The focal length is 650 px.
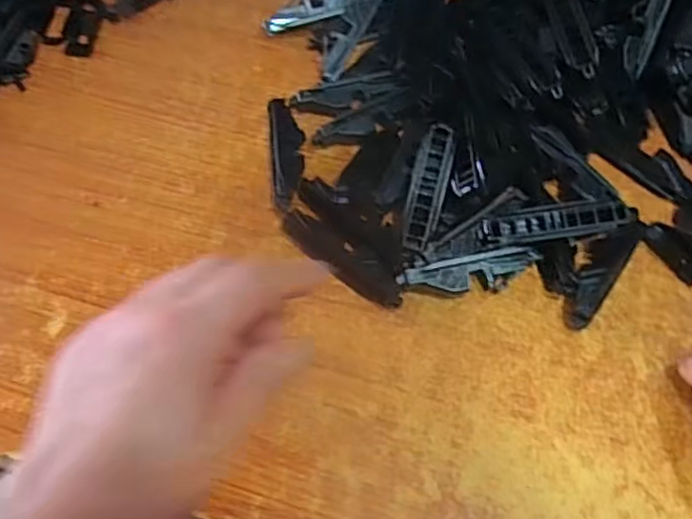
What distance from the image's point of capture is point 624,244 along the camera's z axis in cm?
37.2

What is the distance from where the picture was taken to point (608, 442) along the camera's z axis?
32.2 centimetres

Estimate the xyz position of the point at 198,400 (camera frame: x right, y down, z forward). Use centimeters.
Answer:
(-5.4, 5.2, 23.8)

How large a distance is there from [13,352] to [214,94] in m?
0.205

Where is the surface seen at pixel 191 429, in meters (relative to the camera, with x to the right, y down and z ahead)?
(-0.056, 0.062, 0.234)

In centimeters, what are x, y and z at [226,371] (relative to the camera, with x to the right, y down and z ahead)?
(-4.6, 4.3, 24.7)

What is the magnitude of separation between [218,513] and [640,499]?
19.9cm

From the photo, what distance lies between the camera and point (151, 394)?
226 millimetres

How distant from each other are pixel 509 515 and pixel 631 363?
0.354ft

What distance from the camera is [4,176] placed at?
1.287 ft

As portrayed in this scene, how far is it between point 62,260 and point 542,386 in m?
0.270

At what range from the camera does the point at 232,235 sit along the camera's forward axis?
378 mm

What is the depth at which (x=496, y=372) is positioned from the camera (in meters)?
0.338

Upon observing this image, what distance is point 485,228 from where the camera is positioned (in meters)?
0.360

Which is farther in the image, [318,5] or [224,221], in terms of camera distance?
[318,5]

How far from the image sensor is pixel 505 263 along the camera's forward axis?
14.00 inches

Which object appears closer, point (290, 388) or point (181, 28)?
point (290, 388)

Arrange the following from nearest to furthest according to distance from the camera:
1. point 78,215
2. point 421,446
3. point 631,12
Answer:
point 421,446 → point 78,215 → point 631,12

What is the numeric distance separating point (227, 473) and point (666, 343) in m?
0.240

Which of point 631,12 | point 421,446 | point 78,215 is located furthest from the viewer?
point 631,12

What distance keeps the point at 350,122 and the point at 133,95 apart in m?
0.147

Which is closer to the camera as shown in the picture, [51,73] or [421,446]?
[421,446]

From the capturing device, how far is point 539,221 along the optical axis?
14.09 inches
